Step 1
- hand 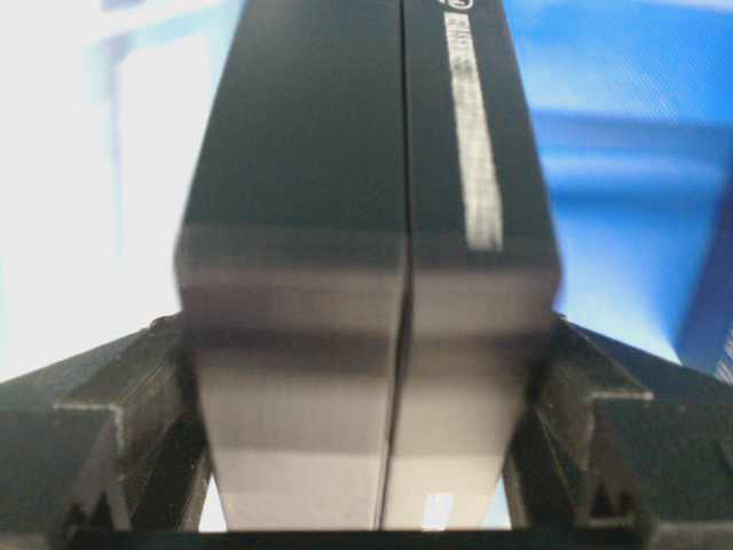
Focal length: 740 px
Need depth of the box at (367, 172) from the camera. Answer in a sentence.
In camera coordinates, the box at (367, 172) has a depth of 0.111 metres.
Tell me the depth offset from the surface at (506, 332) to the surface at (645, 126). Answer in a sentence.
The camera's distance to the surface at (645, 126) is greater than its distance to the surface at (506, 332) by 0.195 metres.
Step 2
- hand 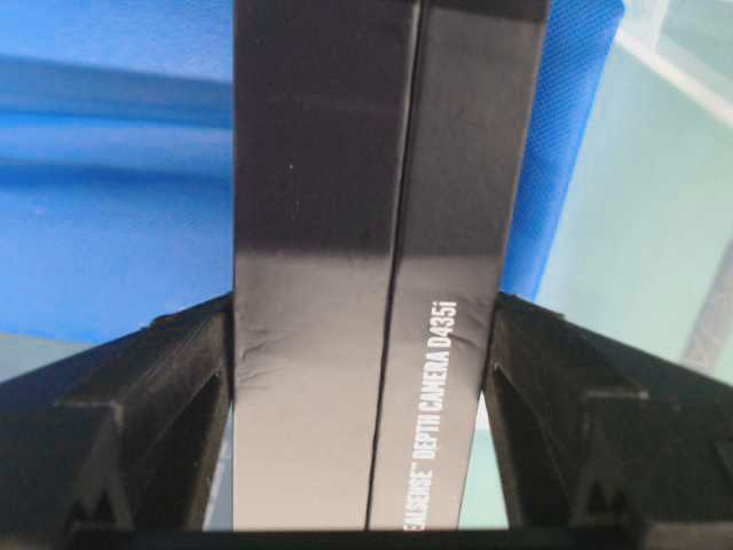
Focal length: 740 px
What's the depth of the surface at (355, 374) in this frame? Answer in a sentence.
The surface at (355, 374) sits 0.149 metres from the camera.
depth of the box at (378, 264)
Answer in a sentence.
The camera depth at the box at (378, 264) is 0.140 metres.
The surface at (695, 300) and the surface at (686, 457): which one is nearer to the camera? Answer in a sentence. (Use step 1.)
Between the surface at (695, 300) and the surface at (686, 457), the lens is nearest to the surface at (686, 457).
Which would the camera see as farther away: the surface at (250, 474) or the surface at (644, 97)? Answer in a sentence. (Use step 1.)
Comparing the surface at (644, 97) and the surface at (250, 474), the more distant object is the surface at (644, 97).
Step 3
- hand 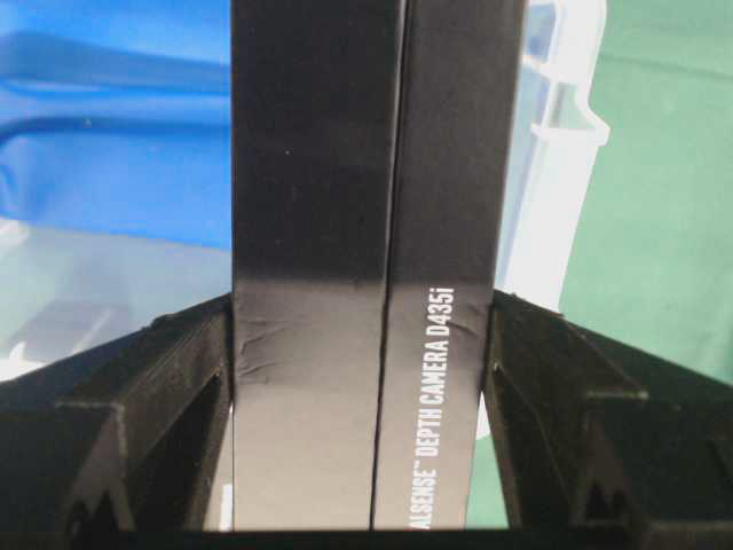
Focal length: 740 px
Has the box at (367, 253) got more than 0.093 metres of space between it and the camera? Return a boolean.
True
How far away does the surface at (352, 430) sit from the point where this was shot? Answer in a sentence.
The camera sees the surface at (352, 430) at a depth of 0.150 metres.
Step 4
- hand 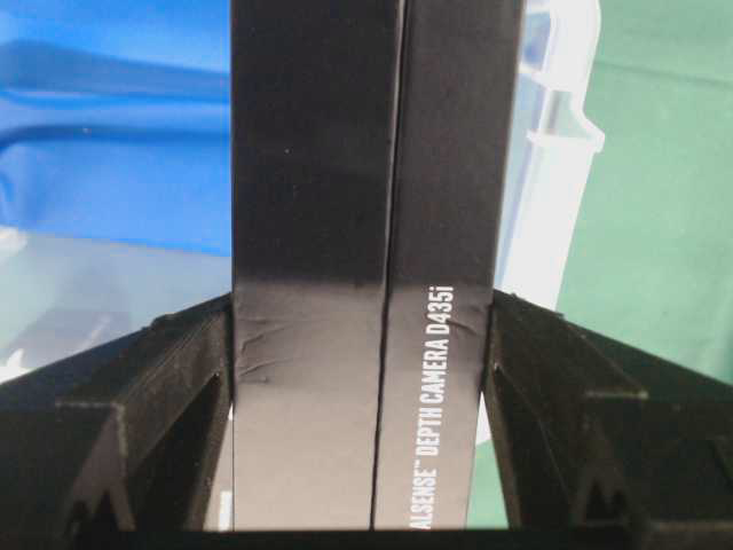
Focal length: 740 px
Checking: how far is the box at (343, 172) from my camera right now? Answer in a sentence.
The z-distance from the camera to the box at (343, 172) is 0.129 metres.
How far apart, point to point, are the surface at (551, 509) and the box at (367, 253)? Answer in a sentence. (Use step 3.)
Between the surface at (551, 509) and the box at (367, 253), the distance is 0.053 metres.
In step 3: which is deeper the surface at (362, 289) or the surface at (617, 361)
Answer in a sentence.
Of the surface at (362, 289) and the surface at (617, 361), the camera is farther from the surface at (362, 289).
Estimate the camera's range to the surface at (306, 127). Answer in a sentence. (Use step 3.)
The camera sees the surface at (306, 127) at a depth of 0.125 metres.
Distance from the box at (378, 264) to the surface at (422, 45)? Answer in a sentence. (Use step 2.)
Measured in 3D, the distance from the surface at (422, 45) to the box at (378, 264) is 0.040 metres.
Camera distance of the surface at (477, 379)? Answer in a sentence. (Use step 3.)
The distance between the lens and the surface at (477, 379) is 0.144 metres.
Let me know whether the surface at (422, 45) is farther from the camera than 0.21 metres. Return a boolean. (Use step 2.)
False
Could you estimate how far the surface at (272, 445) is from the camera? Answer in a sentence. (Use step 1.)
The surface at (272, 445) is at a depth of 0.128 metres.
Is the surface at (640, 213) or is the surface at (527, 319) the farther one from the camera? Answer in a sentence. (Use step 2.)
Of the surface at (640, 213) and the surface at (527, 319), the one with the larger depth is the surface at (640, 213).
